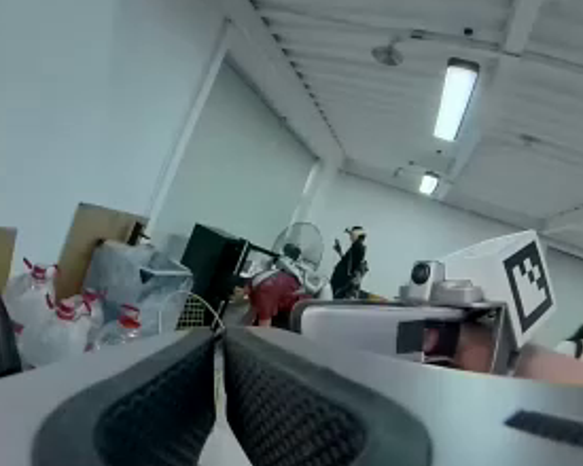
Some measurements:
Could you estimate how far point (291, 85) is from the camera? [m] Reply in plain English. -> Point (291, 85) is at a depth of 3.33 m.
hey which is further back, point (140, 293) or point (333, 227)
Reply in plain English. -> Of point (140, 293) and point (333, 227), the more remote from the camera is point (333, 227).
Depth reading at point (113, 138)? [m] Reply in plain English. -> Point (113, 138) is at a depth of 1.70 m.
hey which is further back, point (246, 51) or point (352, 189)
Reply in plain English. -> Between point (352, 189) and point (246, 51), the one that lies farther from the camera is point (352, 189).
Point (291, 85) to point (113, 138), how far? [m] Reply in plain English. -> Taking depth into account, point (291, 85) and point (113, 138) are 2.25 m apart.
need distance point (140, 293) to point (246, 51)
[m] Reply in plain English. -> The distance of point (140, 293) from point (246, 51) is about 2.25 m.
Looking at this photo, what's the depth of point (452, 193)? [m] Reply in plain English. -> In camera coordinates, point (452, 193) has a depth of 5.05 m.
